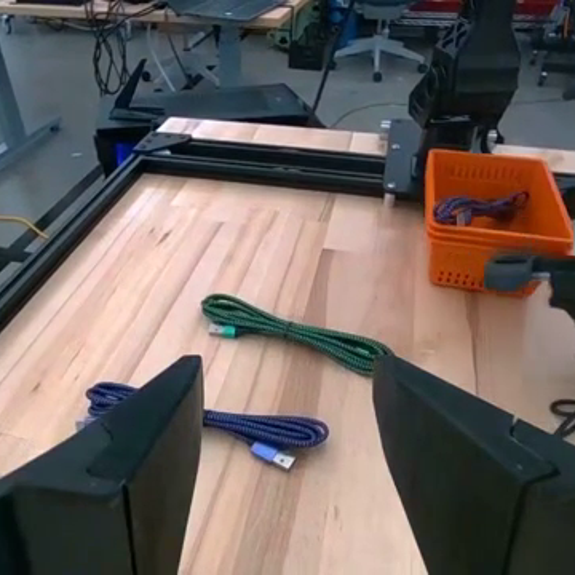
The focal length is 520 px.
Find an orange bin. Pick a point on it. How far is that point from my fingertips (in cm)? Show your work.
Where the fingertips would meet: pixel (293, 382), depth ≈ 11.0 cm
Orange bin: pixel (484, 176), depth ≈ 53.1 cm
Forward = object depth - fingertip depth = 53.1 - 11.0 = 42.1 cm
Right of the fingertips ≈ 23.6 cm
Down from the fingertips ≈ -13.9 cm
Distance = √(forward² + right² + down²) = √(42.1² + 23.6² + (-13.9)²) = 50.2 cm
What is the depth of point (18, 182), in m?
2.648
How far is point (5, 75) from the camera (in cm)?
277.8
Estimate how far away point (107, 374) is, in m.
0.404
